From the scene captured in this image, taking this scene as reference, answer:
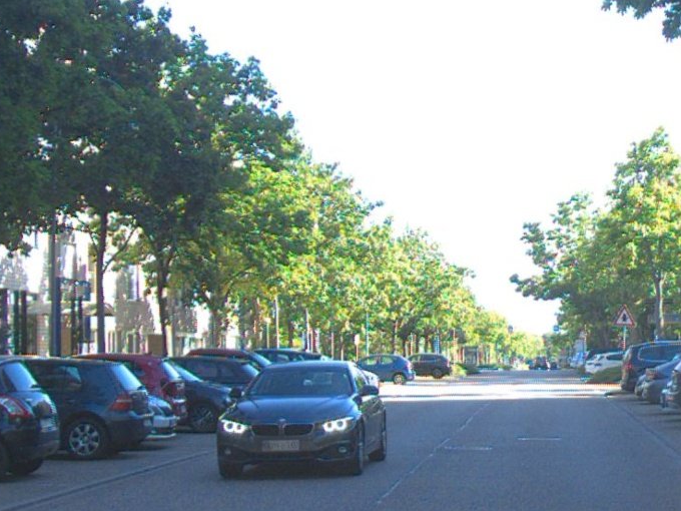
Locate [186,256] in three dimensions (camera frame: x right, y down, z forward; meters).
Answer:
(-4.65, 0.04, 50.91)

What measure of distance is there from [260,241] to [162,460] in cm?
3118

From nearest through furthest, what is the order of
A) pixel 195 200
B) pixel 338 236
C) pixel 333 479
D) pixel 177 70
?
pixel 333 479, pixel 195 200, pixel 177 70, pixel 338 236

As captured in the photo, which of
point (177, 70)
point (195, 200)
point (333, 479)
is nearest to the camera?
point (333, 479)

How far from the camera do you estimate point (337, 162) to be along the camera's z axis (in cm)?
8002

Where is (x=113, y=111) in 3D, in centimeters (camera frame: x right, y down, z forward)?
(-538, -327, 4047)

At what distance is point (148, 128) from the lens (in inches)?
1512

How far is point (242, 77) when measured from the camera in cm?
5273

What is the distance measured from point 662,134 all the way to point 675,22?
41835mm

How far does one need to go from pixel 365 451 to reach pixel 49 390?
13.5 ft

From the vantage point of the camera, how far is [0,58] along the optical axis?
24812mm

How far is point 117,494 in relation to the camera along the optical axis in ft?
60.7

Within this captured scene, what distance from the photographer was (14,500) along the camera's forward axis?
695 inches

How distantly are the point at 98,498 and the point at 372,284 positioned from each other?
205 ft

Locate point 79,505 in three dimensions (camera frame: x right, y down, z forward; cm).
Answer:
(-266, 247, 1716)

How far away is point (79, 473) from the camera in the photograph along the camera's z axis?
2192cm

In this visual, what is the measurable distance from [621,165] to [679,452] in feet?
120

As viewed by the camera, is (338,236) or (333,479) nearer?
(333,479)

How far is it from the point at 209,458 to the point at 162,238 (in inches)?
1082

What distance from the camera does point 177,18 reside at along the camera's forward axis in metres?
47.7

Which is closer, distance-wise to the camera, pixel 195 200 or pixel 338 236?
pixel 195 200

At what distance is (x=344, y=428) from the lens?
68.0ft
